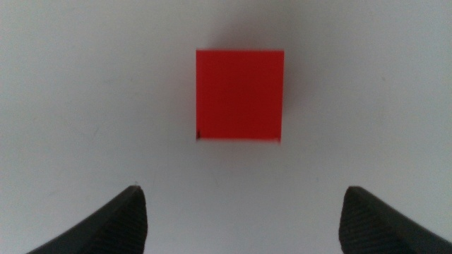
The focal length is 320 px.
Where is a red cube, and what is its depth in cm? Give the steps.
Location: (239, 74)
Endpoints: (240, 50), (240, 138)
Size in pixels = 138 - 50 = 88 px
Actual size ≈ 5.0 cm
Distance from the camera = focal length · actual size / size in pixels = 320 · 5.0 / 88 = 18.2 cm
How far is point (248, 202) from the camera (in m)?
0.25
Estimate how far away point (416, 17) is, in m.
0.22
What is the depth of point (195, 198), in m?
0.25
